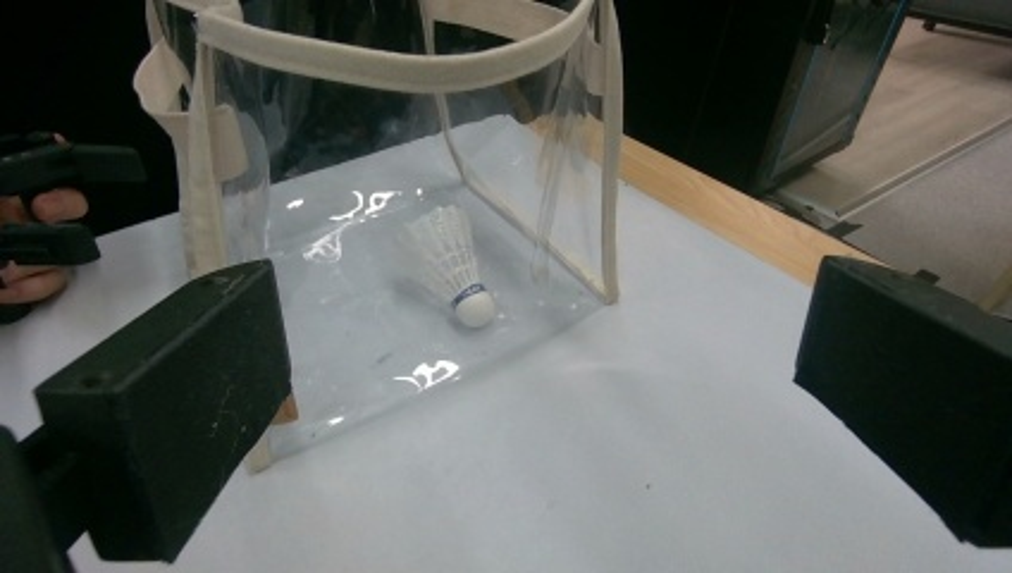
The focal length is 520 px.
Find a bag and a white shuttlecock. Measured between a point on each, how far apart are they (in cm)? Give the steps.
Bag: at (395, 130), depth ≈ 46.4 cm
White shuttlecock: at (459, 282), depth ≈ 36.7 cm
Gap in the image plane ≈ 15.3 cm
Depth gap = 46.4 - 36.7 = 9.7 cm
Distance = √(gap in the image plane² + depth gap²) = √(15.3² + 9.7²) = 18.1 cm
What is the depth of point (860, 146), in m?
1.959
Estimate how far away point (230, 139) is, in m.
0.199
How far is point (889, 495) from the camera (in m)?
0.254
